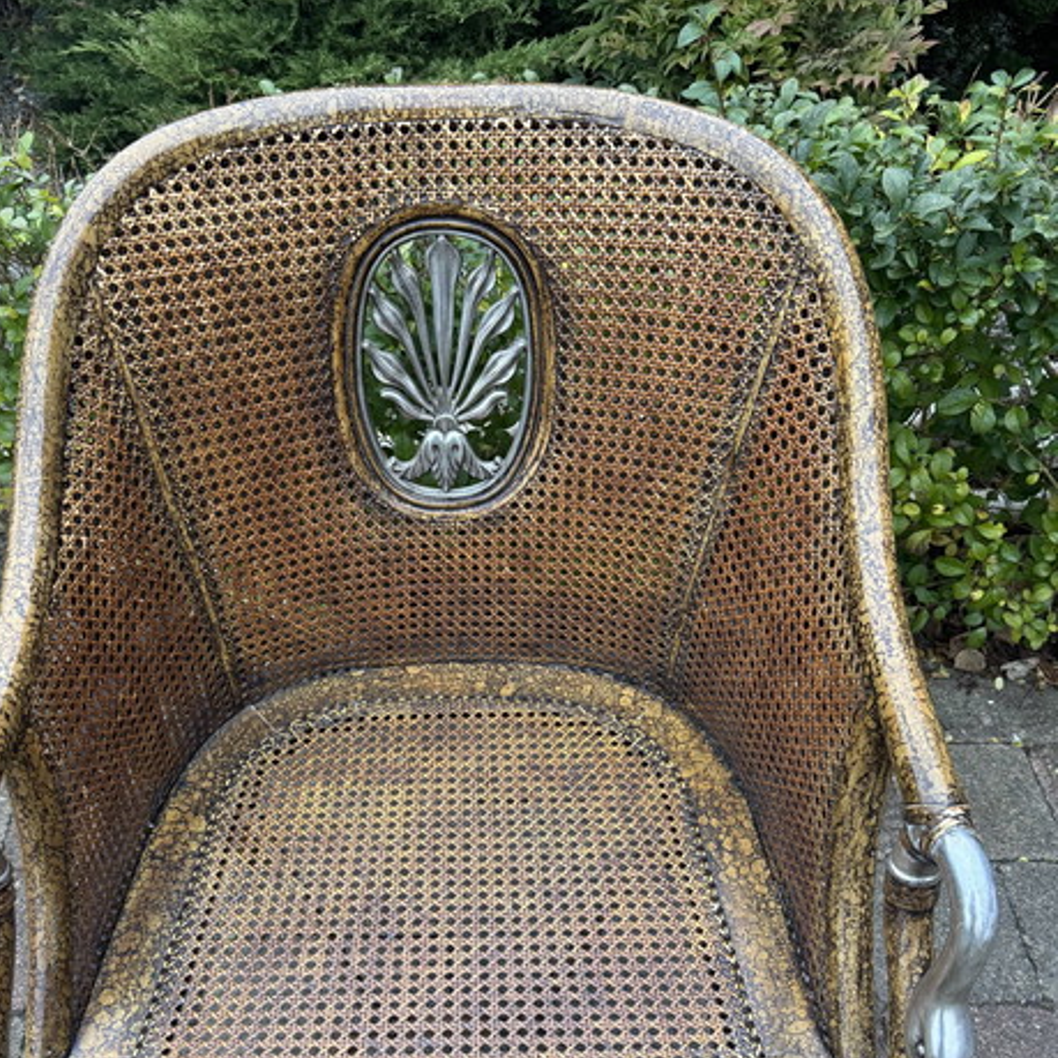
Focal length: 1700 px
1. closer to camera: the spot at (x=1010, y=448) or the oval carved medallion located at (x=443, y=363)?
That's the oval carved medallion located at (x=443, y=363).
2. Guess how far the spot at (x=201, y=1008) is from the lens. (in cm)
109.8 centimetres, roughly.
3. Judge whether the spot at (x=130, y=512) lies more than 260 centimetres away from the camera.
nope
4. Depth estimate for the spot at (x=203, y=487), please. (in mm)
About 1225 millimetres.
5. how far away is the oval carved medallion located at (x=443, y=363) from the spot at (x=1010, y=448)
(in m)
They're about 0.682 metres apart.
